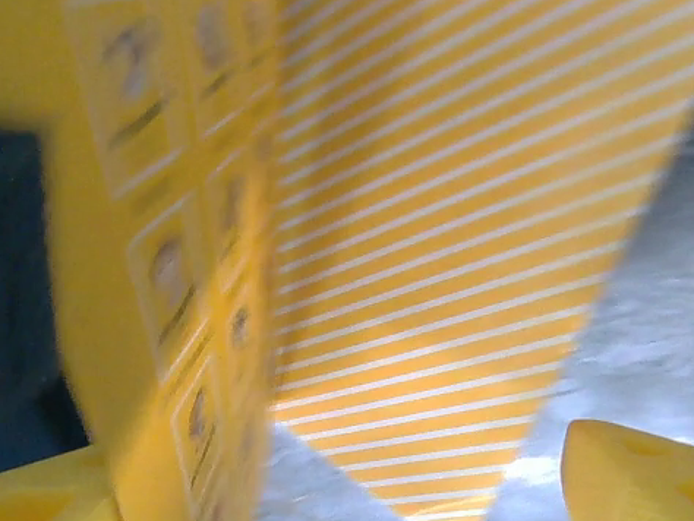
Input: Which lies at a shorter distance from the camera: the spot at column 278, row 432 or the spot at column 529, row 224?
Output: The spot at column 529, row 224.
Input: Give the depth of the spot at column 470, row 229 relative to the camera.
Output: Roughly 14.7 cm.
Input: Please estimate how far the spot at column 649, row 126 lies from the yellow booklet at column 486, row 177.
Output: Roughly 3.8 cm.
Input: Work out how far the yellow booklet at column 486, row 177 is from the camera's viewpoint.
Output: Roughly 14.2 cm.
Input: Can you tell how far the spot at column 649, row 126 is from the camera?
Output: Roughly 12.2 cm.
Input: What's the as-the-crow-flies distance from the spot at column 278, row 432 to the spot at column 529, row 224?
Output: Roughly 11.1 cm.
